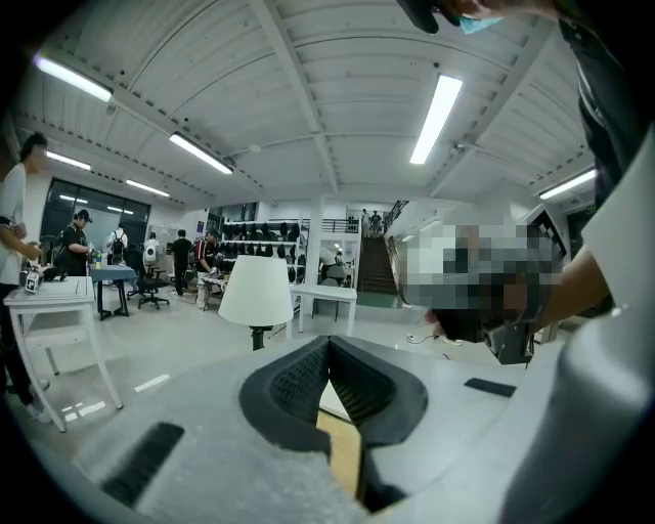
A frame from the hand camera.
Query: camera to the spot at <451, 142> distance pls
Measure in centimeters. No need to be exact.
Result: 154 cm
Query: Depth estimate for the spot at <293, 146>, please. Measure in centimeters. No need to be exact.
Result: 218 cm
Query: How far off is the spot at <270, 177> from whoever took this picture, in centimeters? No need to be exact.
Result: 318 cm
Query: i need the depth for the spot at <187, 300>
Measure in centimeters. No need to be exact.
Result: 274 cm
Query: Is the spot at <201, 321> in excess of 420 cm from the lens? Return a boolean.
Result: false
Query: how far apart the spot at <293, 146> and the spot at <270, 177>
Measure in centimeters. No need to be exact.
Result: 124 cm
